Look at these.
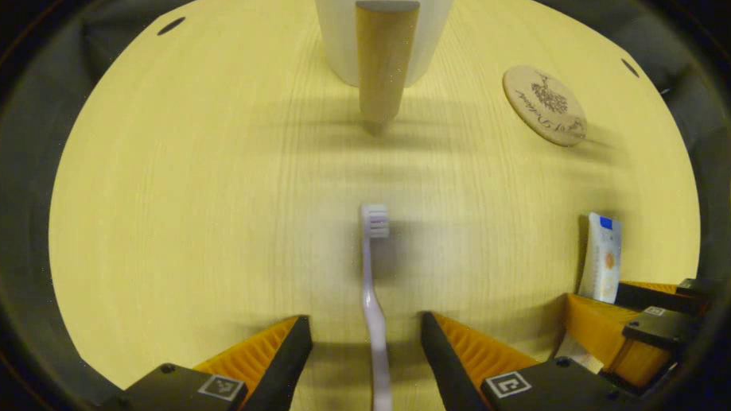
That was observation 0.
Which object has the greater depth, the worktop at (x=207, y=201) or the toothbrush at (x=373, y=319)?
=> the worktop
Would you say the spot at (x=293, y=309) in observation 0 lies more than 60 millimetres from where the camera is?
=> yes
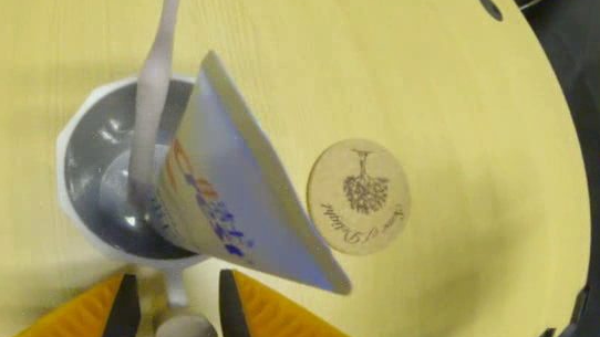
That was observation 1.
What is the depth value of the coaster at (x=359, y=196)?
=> approximately 272 millimetres
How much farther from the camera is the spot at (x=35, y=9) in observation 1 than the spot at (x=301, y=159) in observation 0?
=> 33 millimetres
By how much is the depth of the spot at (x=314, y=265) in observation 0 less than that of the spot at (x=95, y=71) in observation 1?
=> 64 millimetres
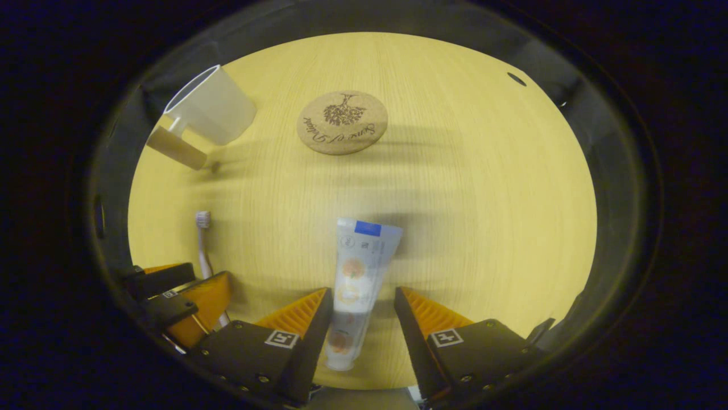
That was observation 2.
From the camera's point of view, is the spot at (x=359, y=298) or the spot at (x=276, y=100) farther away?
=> the spot at (x=276, y=100)
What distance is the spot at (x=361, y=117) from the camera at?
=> approximately 178 millimetres
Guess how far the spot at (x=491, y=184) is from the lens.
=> approximately 164 millimetres
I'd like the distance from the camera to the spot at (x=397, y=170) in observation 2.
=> approximately 169 millimetres
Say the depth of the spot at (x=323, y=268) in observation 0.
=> approximately 141 millimetres
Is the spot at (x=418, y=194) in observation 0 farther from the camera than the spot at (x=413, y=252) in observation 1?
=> no
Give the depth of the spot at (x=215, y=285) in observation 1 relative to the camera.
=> approximately 217 millimetres
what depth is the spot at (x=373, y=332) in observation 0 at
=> approximately 127 millimetres
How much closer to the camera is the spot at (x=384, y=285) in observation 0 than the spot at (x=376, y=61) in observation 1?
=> 186 millimetres
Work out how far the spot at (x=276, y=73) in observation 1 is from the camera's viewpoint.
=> approximately 271 millimetres
